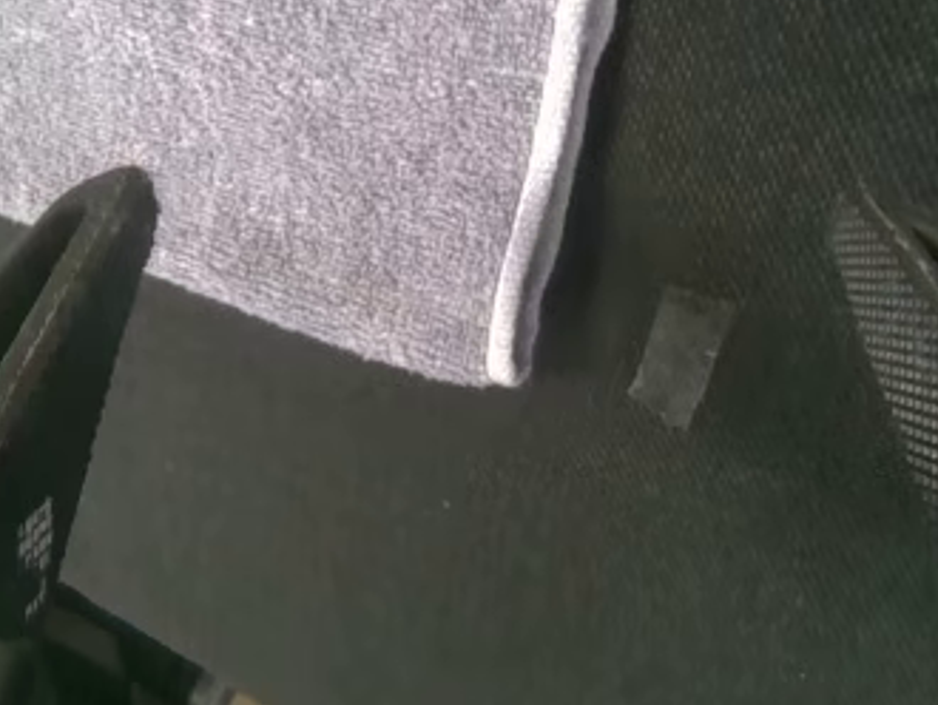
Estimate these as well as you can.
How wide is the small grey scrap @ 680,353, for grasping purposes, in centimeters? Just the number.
1.3
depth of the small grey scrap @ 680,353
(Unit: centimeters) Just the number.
18.8
